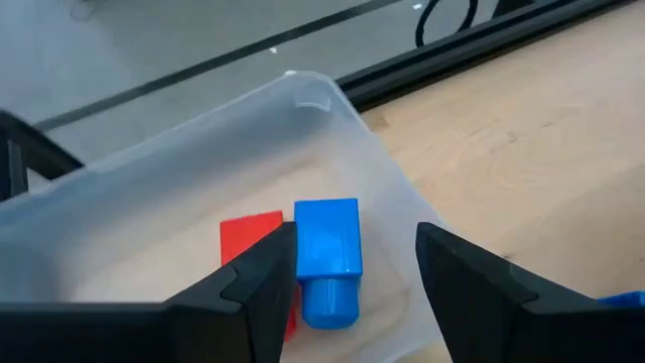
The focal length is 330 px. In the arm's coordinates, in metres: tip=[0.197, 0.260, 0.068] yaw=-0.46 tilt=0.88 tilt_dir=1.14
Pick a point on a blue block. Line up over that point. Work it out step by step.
Blue block: pixel (328, 247)
Where the gripper would land: (351, 274)
Offset right in the picture ≈ -0.009 m
Offset up in the picture ≈ 0.012 m
Picture right, in the arm's axes = (cos(yaw), sin(yaw)) = (cos(-0.46), sin(-0.46)) = (0.896, -0.444)
Picture up, in the arm's axes = (-sin(yaw), cos(yaw)) = (0.444, 0.896)
Move = offset right × picture right + offset up × picture up = -0.009 × (0.896, -0.444) + 0.012 × (0.444, 0.896) = (-0.003, 0.015) m
New position = tip + move = (0.197, 0.260) + (-0.003, 0.015) = (0.194, 0.275) m
Length of the move = √((-0.003)² + 0.015²) = 0.015 m
Lined up before moving (within 0.02 m)? 0.015 < 0.02, so yes
